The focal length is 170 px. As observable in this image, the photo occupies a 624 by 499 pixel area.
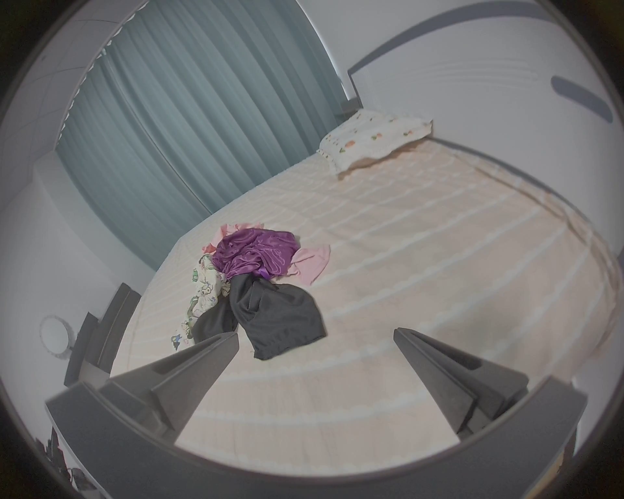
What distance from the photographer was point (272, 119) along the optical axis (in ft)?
3.887

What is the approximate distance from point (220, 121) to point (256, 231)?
1369mm

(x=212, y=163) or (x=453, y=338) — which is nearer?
(x=453, y=338)

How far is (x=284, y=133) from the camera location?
4.197 ft

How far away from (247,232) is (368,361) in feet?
1.447

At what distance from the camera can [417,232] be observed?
30.4 centimetres

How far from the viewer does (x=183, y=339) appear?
0.322 meters

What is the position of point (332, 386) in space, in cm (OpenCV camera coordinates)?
(2.9, 18.9, 19.5)

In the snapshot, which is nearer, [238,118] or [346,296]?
[346,296]

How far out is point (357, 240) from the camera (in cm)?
36.4

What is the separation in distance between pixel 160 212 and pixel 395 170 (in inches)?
91.46

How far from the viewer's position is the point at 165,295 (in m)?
0.679

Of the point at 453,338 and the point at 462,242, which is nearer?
the point at 453,338

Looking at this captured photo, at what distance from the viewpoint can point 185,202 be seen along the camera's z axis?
1.534 metres

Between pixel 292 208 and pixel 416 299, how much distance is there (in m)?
0.512

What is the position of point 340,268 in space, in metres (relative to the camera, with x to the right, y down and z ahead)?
(0.058, 0.038, 0.335)

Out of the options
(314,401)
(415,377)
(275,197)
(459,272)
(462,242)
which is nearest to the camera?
(415,377)

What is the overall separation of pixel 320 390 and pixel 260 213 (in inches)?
27.75

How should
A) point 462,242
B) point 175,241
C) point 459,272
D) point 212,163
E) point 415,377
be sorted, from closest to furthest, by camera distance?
1. point 415,377
2. point 459,272
3. point 462,242
4. point 212,163
5. point 175,241

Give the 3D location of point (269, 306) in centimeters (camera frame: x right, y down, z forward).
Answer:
(-8.3, 11.1, 31.7)

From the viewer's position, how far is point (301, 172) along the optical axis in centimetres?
90.6

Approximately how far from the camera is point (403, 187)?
1.366 ft

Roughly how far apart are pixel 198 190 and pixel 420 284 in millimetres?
1951
